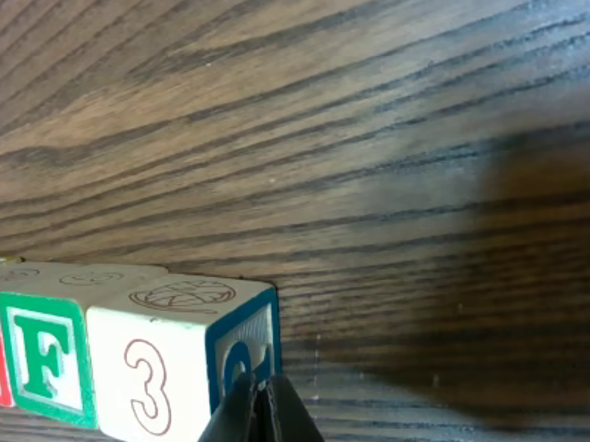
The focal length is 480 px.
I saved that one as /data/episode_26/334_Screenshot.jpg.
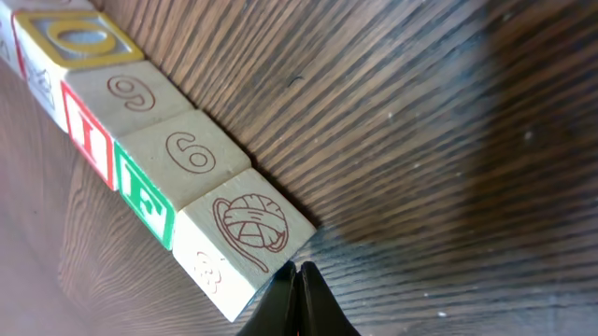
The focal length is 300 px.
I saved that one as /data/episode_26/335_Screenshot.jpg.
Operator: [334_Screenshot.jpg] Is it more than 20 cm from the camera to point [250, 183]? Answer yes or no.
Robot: no
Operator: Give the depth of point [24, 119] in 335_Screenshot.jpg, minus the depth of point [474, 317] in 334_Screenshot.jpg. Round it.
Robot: 15 cm
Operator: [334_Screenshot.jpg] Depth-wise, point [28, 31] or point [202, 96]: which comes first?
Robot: point [202, 96]
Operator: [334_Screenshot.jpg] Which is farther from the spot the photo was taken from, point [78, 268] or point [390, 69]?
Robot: point [78, 268]
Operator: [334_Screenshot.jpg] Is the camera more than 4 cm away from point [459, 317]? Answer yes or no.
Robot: yes
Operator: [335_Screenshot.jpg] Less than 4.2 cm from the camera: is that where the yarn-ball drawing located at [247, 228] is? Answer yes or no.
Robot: no
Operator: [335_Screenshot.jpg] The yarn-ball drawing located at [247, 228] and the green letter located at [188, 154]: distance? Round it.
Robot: about 3 cm
